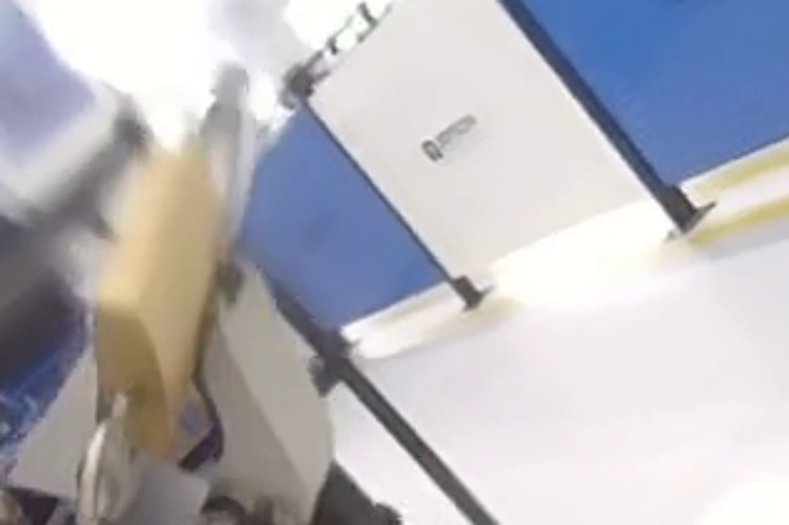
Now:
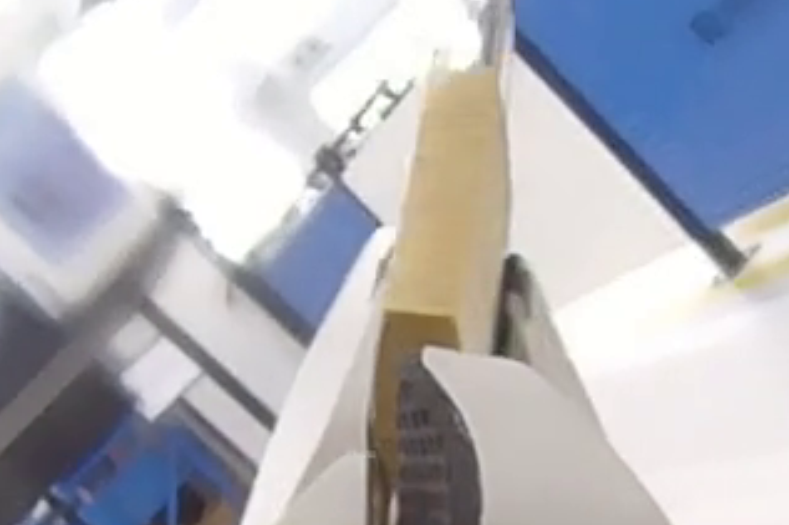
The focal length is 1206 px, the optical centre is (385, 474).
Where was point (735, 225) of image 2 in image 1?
[692, 181]
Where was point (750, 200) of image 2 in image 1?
[709, 158]
